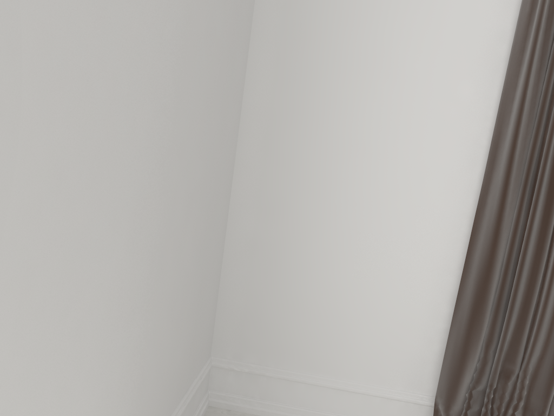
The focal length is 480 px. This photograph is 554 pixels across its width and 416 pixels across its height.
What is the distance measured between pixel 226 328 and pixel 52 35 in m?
1.58

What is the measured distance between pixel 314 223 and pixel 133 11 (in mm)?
1232

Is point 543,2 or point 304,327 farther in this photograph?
point 304,327

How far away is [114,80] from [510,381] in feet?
5.78

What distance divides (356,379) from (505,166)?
3.39 feet

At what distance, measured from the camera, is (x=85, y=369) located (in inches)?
36.0

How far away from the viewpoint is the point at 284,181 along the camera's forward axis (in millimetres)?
1975

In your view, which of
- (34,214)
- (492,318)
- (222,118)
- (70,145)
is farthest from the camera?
(492,318)

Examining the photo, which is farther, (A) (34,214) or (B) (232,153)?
(B) (232,153)

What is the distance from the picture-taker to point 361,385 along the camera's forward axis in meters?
2.00

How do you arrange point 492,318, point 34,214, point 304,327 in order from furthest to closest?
point 304,327
point 492,318
point 34,214

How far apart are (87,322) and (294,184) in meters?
1.20

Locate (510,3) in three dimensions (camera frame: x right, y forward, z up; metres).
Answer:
(0.89, 1.82, 0.77)

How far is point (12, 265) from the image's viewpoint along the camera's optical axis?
652 mm

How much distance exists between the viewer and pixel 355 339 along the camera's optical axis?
6.53 feet

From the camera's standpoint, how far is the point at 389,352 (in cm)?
198

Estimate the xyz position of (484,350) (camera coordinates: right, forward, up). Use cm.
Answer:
(79, 183, -54)

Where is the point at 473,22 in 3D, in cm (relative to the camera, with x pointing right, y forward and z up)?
(75, 184, 71)

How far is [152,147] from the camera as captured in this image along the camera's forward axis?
1.09 meters

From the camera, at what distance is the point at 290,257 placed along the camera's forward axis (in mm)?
1997

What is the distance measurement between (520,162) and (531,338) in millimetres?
664

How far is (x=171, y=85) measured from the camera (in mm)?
1148

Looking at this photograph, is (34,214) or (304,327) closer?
(34,214)
